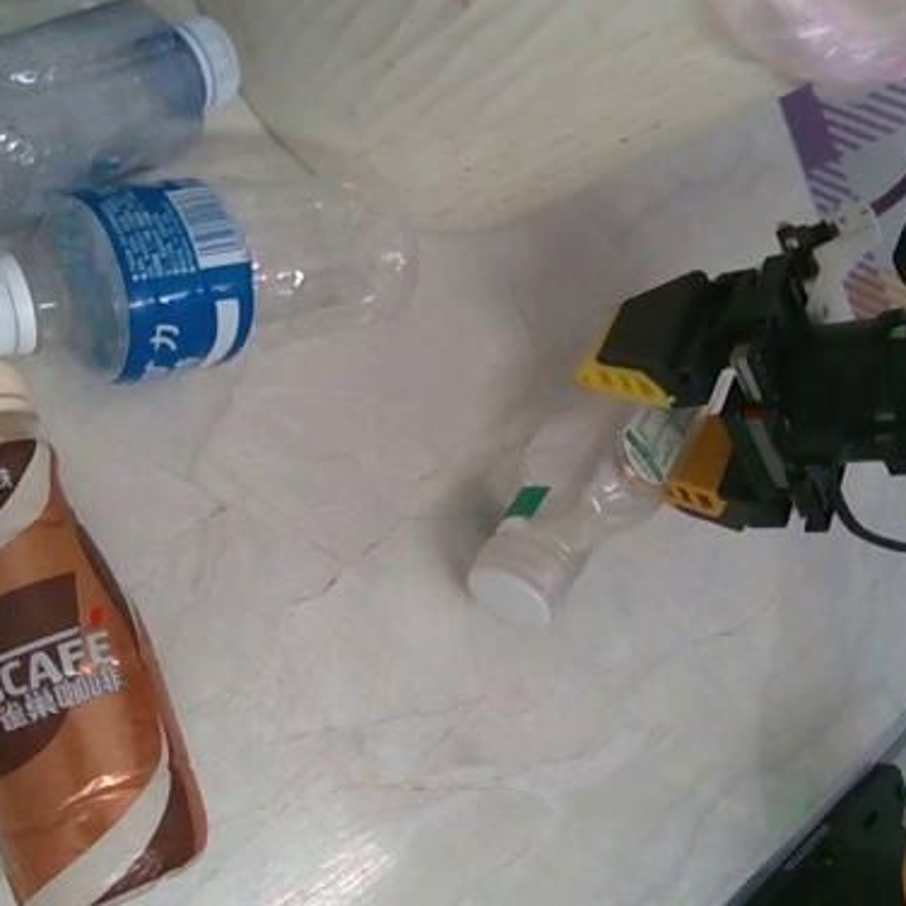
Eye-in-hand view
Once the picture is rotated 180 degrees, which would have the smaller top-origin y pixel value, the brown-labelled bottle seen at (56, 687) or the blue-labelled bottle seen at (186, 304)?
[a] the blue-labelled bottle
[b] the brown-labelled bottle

b

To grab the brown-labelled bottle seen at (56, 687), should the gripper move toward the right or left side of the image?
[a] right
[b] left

b

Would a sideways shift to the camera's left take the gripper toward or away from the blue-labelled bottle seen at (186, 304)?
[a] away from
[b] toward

b

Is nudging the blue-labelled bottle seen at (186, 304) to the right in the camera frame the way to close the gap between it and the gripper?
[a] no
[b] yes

b

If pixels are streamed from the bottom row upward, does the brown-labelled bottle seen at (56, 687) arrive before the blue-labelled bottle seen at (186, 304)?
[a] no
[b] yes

b

